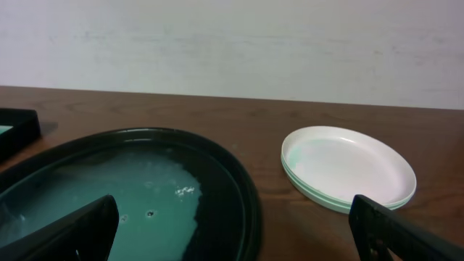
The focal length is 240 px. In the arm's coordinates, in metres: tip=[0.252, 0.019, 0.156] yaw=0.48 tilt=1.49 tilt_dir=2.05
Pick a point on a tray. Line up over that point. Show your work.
Tray: at (239, 232)
Where the gripper would land: below the image
Error right in the image ~ 0.009 m
Error up in the image ~ 0.113 m
Image right, in the arm's axes = (cos(yaw), sin(yaw)) = (cos(0.48), sin(0.48)) = (0.887, 0.462)
Image up, in the arm's axes = (-sin(yaw), cos(yaw)) = (-0.462, 0.887)
Move = error right * image right + error up * image up = 0.009 * (0.887, 0.462) + 0.113 * (-0.462, 0.887) = (-0.044, 0.104) m
Target = tip + move = (0.252, 0.019) + (-0.044, 0.104) = (0.208, 0.123) m
Distance to move = sqrt((-0.044)**2 + 0.104**2) = 0.113 m
Lined up before moving (within 0.02 m)? 0.113 >= 0.02, so no
